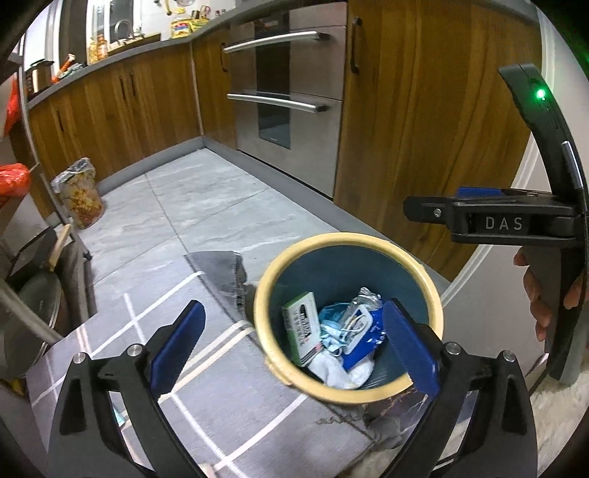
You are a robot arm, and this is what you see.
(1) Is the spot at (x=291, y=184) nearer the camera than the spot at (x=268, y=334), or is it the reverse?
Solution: the spot at (x=268, y=334)
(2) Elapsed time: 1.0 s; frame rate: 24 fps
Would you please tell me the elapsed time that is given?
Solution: 1.0 s
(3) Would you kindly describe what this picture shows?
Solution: A black gripper with blue pads is held over the floor of a kitchen with wooden cabinets, with a round container of assorted items and a grey cloth with pale lines in view.
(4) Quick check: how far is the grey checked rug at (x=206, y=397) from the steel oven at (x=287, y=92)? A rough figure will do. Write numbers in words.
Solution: seventy-seven centimetres
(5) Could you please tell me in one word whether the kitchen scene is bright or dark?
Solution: Bright
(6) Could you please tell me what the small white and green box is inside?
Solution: It is inside the round container with the yellowish rim.
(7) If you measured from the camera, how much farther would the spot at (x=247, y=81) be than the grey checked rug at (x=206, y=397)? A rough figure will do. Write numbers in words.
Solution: forty-nine centimetres
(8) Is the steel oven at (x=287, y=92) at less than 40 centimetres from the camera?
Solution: no
